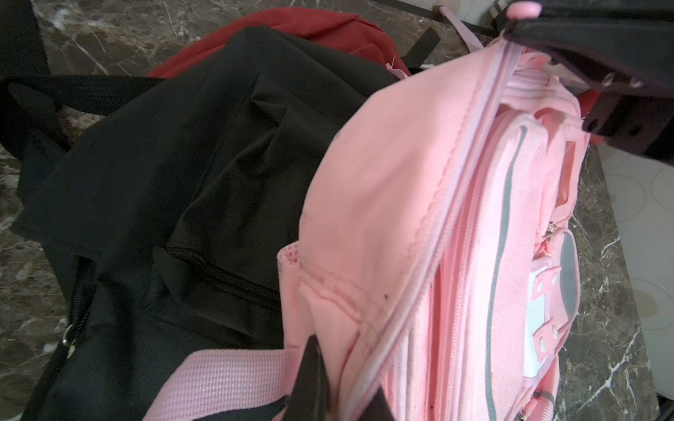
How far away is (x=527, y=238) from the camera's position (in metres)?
0.148

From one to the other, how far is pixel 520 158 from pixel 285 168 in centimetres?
16.0

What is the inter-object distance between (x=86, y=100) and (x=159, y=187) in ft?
0.256

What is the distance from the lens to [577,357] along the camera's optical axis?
40.2 cm

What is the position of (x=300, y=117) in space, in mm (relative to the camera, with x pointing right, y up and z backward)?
(-31, 73, -199)

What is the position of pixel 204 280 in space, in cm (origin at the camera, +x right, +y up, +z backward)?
(-9.2, -4.5, -16.5)

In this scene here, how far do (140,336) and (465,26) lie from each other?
59.3cm

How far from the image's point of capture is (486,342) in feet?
0.388

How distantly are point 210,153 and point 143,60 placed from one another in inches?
5.22

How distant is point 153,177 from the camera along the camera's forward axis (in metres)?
0.156

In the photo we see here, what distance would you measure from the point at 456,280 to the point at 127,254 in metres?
0.193

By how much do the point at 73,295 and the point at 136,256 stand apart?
36mm

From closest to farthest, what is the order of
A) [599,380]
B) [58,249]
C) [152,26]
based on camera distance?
1. [58,249]
2. [152,26]
3. [599,380]

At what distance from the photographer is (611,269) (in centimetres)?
48.3

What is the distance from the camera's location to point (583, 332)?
1.368 ft

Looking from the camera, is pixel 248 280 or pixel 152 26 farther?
pixel 152 26

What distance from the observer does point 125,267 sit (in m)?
0.151

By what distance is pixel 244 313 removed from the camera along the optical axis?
0.167 meters

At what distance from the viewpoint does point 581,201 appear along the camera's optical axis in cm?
47.8

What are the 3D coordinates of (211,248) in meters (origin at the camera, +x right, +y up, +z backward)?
(-0.091, -0.026, -0.173)

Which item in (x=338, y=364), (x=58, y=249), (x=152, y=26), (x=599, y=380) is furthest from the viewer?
(x=599, y=380)

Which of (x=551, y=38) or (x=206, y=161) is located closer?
(x=551, y=38)

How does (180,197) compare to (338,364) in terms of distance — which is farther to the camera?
(180,197)
